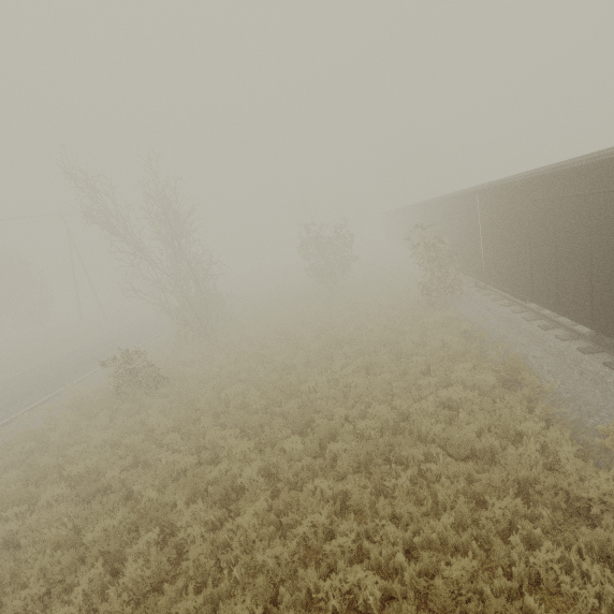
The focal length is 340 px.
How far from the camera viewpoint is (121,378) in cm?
1373

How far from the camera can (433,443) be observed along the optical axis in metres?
7.37

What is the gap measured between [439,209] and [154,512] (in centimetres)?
1909

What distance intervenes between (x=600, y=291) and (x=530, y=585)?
19.6 ft

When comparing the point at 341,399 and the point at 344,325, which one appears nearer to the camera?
the point at 341,399

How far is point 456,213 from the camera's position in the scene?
16567 mm

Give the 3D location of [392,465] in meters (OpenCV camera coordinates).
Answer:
(1.75, 3.26, 7.00)

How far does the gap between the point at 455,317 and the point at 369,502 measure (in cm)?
1072

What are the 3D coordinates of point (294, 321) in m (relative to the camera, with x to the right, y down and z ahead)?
(-0.71, 0.86, 19.78)

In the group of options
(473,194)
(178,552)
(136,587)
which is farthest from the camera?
(473,194)

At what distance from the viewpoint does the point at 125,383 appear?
13569 mm

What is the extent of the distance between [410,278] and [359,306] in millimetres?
7153

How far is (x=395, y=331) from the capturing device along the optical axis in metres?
14.8

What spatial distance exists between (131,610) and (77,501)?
14.8 feet

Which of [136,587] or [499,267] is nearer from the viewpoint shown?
[136,587]

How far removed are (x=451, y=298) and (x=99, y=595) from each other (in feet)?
55.0

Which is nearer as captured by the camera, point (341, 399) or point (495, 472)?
point (495, 472)

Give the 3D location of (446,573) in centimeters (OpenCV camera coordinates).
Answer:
(194, 373, 473)

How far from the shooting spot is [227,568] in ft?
19.4

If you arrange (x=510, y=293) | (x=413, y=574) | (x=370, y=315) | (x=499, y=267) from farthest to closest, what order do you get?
1. (x=370, y=315)
2. (x=499, y=267)
3. (x=510, y=293)
4. (x=413, y=574)

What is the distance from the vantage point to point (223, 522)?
6.82m
